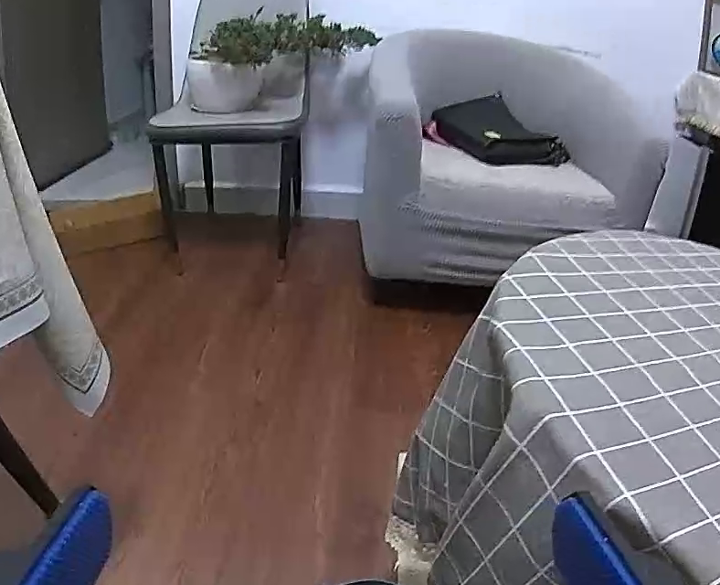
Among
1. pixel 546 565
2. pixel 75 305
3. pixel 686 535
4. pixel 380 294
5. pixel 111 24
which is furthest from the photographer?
pixel 111 24

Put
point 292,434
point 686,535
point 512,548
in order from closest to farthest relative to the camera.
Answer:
point 686,535 < point 512,548 < point 292,434

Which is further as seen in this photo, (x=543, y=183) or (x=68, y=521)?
(x=543, y=183)

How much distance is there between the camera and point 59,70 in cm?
222.1

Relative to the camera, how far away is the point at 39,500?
2.159 ft

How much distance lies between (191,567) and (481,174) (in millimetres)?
1014

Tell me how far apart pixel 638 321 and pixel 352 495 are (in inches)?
24.34

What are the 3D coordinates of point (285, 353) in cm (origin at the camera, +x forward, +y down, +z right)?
(122.9, 13.4, -16.4)

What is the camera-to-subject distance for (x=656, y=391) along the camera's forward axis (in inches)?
12.84

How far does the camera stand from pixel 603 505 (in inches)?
9.90

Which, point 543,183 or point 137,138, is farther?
point 137,138

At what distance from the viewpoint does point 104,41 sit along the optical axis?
2.547 metres

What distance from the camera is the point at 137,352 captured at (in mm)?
1197

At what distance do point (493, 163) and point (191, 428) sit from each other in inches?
36.77

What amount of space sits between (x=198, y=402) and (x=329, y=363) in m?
0.297

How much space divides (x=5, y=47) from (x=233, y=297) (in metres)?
1.571

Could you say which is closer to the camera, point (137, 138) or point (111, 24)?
point (111, 24)

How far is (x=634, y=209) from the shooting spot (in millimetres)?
1224

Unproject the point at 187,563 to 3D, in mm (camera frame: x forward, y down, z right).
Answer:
(740, 402, -255)

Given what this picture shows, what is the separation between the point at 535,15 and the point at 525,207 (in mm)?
796

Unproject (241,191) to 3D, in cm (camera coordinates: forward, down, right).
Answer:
(190.6, -35.5, -40.8)

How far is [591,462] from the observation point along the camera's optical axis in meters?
0.270

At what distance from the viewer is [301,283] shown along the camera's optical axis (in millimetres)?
1509
